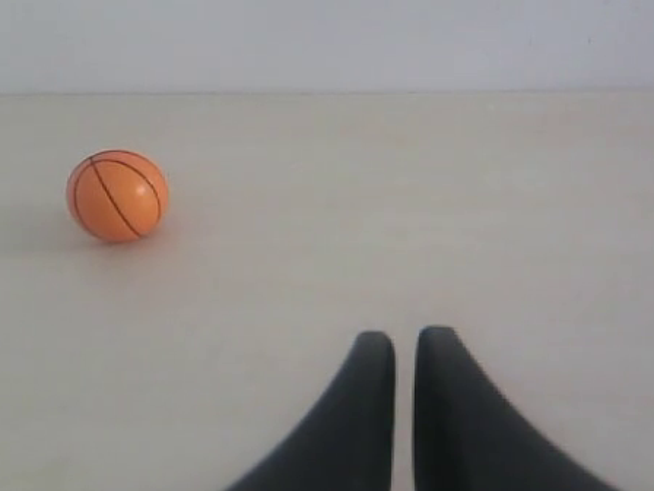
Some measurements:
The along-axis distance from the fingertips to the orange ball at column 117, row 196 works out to 33.4 centimetres.
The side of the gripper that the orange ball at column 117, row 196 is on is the left.
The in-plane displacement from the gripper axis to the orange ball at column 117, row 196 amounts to 18.4 centimetres left and 7.4 centimetres down.
